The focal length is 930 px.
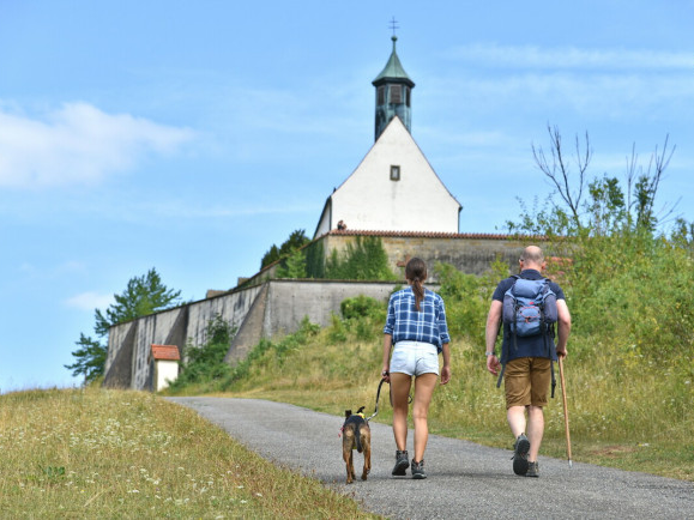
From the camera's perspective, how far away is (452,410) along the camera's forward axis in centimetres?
1653

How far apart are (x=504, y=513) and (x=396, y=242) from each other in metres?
42.0

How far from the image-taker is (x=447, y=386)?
18876 millimetres

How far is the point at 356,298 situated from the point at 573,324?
21.7 meters

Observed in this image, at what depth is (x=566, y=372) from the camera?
658 inches

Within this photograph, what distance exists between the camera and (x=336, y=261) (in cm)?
4782

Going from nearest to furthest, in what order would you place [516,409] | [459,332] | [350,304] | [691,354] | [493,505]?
[493,505] → [516,409] → [691,354] → [459,332] → [350,304]

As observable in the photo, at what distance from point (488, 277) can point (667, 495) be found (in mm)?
18553

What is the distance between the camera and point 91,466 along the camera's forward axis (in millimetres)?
9049

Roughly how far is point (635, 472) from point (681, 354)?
5.73 meters

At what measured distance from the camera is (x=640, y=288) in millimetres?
17742

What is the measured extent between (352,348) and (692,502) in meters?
28.3

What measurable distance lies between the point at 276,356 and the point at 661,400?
25.1 metres

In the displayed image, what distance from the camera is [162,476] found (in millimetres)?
8254

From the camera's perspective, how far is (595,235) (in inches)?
1011

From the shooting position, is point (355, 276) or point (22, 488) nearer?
point (22, 488)

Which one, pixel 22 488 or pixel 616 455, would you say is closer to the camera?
pixel 22 488

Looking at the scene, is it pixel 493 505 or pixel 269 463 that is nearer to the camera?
pixel 493 505

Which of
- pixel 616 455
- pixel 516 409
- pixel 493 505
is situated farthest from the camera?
pixel 616 455

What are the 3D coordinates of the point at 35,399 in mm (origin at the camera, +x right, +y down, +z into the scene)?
(-7048, 3158, 20988)

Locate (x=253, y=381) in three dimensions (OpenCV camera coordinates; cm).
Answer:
(-354, 461, 3509)

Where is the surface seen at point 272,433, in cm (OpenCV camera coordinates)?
(-110, 256, 1368)

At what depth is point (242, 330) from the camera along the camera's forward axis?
138ft
